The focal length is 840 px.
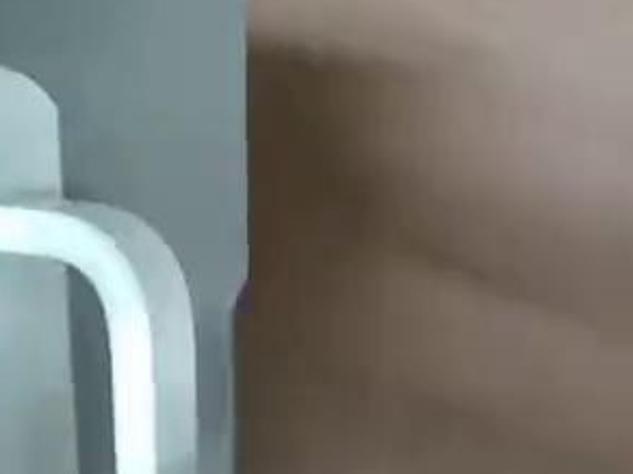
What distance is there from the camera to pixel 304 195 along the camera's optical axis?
39.5cm

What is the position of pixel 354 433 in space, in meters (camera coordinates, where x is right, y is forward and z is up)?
(0.019, 0.403, -0.096)

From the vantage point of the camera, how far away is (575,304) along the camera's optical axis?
1.151ft

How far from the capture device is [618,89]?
33.2cm

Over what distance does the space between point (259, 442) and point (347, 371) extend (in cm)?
6.5

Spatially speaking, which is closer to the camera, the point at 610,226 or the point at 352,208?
the point at 610,226

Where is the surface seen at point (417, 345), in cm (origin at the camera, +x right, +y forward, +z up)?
(4.7, 38.3, -5.0)

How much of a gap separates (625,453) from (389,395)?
110 mm

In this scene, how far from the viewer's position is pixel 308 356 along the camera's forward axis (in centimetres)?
40.6

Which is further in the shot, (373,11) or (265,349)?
(265,349)

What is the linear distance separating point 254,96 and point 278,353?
0.406ft

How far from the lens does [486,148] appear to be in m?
0.357

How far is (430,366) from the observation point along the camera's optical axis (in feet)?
1.253

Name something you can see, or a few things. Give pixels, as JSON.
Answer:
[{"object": "white handle bar", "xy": [150, 407]}]

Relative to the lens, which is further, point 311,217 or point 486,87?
point 311,217

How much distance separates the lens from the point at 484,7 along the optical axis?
350 millimetres

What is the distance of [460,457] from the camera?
382 mm

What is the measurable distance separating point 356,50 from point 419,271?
10.2 cm
